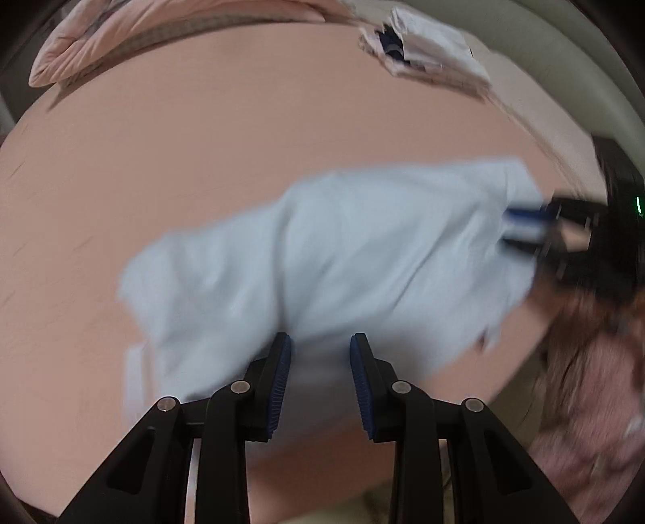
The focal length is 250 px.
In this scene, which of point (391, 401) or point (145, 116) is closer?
point (391, 401)

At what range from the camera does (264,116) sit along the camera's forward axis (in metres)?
0.23

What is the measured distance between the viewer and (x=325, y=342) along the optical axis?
0.450ft

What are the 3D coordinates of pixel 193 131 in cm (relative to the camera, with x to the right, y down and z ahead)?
(-13.6, -15.2, 20.9)

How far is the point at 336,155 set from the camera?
21.3 centimetres

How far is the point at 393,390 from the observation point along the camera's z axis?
78mm

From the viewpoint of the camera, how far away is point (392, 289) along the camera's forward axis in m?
0.14

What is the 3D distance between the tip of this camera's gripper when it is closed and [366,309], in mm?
33

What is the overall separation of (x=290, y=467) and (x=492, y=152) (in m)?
0.43

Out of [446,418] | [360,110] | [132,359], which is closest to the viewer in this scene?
[446,418]

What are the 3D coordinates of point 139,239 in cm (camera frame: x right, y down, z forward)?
(-14.5, -2.7, 16.0)

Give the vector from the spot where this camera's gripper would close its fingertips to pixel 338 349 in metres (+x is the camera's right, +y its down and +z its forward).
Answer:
(0.011, 0.009, 0.007)

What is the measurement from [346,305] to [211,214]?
122 mm

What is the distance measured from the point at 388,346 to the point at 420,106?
33.2 cm

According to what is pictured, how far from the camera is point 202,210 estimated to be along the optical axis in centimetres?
17.6

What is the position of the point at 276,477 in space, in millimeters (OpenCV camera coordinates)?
(-27, 125, 113)

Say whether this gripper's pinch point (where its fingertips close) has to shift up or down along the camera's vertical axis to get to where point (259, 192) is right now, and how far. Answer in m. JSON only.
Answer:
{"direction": "up", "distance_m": 0.100}

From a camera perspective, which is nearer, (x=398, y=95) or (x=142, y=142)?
(x=142, y=142)

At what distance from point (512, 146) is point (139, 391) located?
57.0cm

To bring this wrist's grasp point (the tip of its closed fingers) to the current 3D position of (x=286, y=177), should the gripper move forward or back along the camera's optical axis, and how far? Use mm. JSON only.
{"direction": "forward", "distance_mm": 66}

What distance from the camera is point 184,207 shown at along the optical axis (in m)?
0.17

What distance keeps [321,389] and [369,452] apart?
0.06m

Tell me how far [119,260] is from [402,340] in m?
0.22

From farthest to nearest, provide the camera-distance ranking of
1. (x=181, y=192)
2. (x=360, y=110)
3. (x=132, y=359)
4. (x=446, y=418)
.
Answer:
1. (x=360, y=110)
2. (x=181, y=192)
3. (x=132, y=359)
4. (x=446, y=418)

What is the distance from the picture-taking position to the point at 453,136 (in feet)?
0.86

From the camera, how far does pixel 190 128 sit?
211mm

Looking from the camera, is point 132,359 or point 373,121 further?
point 373,121
